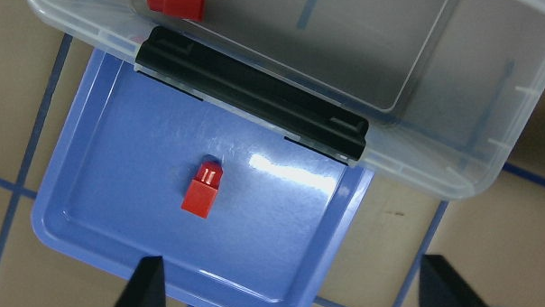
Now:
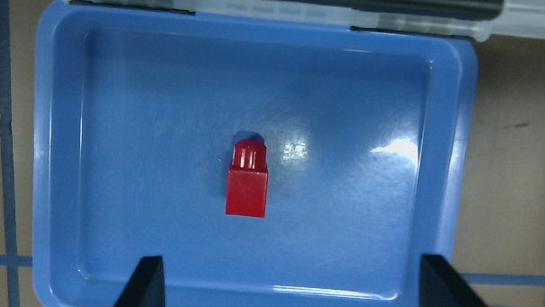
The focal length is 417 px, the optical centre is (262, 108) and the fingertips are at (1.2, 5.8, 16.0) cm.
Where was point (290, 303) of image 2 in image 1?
[205, 284]
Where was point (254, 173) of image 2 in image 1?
[209, 187]
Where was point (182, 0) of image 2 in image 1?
[198, 93]
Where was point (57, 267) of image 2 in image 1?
[51, 206]
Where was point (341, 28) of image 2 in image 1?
[279, 135]
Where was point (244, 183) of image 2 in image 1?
[199, 192]
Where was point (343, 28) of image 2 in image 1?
[280, 135]
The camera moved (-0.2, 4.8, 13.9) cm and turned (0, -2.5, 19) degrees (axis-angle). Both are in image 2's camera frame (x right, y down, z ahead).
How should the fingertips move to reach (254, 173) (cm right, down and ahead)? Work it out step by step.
In image 1: (209, 187)
Lens distortion: small
Corrected for the turn = (209, 187) rotated by (0, 2.5, -19) degrees = (256, 197)
Disparity in y = 197 - 173 = 24 px
Pixels from centre = 197 - 108 = 89 px
Depth = (focal length * move down - pixels from centre * move ahead) / disparity = (417 * 4.8 - 89 * 13.9) / 24 = (2001.6 - 1237.1) / 24 = 764.5 / 24 = 31.9 cm
Right of the camera = (x - centre x) * depth / focal length = (254 - 262) * 31.9 / 417 = -0.6 cm
Down from the camera = (y - centre y) * depth / focal length = (173 - 108) * 31.9 / 417 = 5.0 cm
Offset = (right, down, depth) - fingertips = (-0.6, 5.0, 31.9) - (1.2, 5.8, 16.0) = (-1.8, -0.8, 15.9) cm
Is that point where the fingertips would close? no
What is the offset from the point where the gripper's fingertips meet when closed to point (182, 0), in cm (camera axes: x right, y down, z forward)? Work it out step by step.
In image 1: (198, 93)
Lens distortion: small
Corrected for the turn = (198, 93) rotated by (0, 2.5, -19) degrees = (215, 112)
Disparity in y = 112 - 0 = 112 px
Pixels from centre = 112 - 108 = 4 px
Depth = (focal length * move down - pixels from centre * move ahead) / disparity = (417 * 4.8 - 4 * 13.9) / 112 = (2001.6 - 55.6) / 112 = 1946 / 112 = 17.4 cm
Right of the camera = (x - centre x) * depth / focal length = (182 - 262) * 17.4 / 417 = -3.3 cm
Down from the camera = (y - centre y) * depth / focal length = (0 - 108) * 17.4 / 417 = -4.5 cm
Offset = (right, down, depth) - fingertips = (-3.3, -4.5, 17.4) - (1.2, 5.8, 16.0) = (-4.5, -10.3, 1.4) cm
Is that point where the fingertips would close? no
